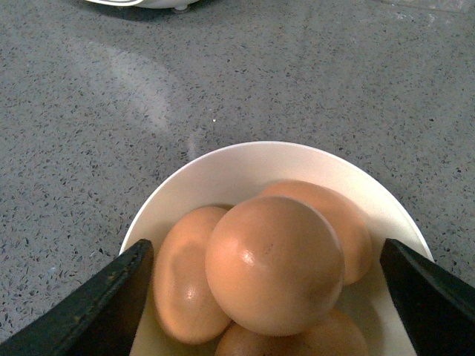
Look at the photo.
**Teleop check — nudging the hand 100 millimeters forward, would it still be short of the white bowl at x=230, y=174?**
nope

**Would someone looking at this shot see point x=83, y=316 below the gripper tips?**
yep

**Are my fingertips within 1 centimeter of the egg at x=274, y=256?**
nope

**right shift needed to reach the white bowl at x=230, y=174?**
nope

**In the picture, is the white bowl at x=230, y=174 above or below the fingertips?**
above

